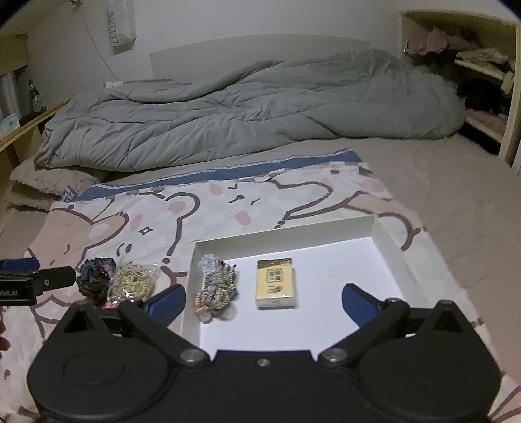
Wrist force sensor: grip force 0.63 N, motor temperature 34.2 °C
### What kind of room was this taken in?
A bedroom.

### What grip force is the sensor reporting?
The reported grip force is 0.63 N.

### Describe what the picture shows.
A black robot gripper is held over a bed with a patterned cloth on it, where a shallow white box holds a small yellowish pack and a clear bag of brown items, with more small bags to the left and a grey duvet behind.

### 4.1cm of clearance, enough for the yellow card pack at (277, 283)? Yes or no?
No

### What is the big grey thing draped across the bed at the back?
It is a grey duvet or comforter.

